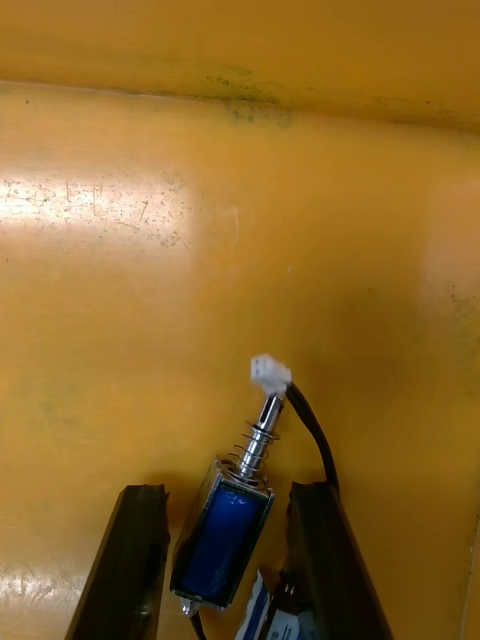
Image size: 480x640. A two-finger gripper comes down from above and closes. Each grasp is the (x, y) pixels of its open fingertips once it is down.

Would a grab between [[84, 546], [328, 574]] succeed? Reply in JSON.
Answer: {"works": false, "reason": "blocked"}

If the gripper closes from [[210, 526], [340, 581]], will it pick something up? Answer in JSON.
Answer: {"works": false, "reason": "finger_hits_object"}

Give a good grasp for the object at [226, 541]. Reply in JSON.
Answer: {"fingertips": [[164, 460], [299, 516]]}

